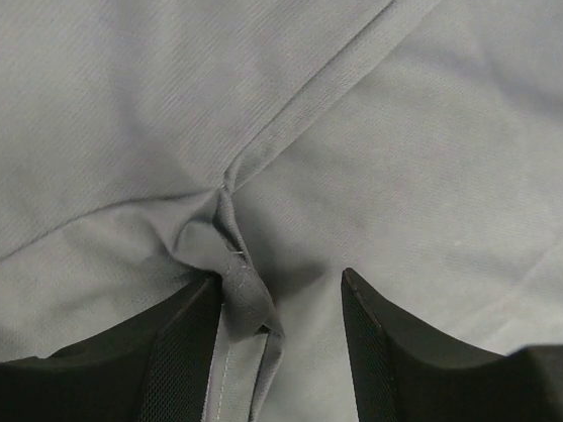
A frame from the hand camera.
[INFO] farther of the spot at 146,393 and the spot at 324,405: The spot at 324,405
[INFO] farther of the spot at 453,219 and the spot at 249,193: The spot at 453,219
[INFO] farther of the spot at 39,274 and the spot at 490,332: The spot at 490,332
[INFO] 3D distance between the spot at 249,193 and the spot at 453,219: 3.6in
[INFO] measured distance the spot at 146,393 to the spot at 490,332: 7.5in
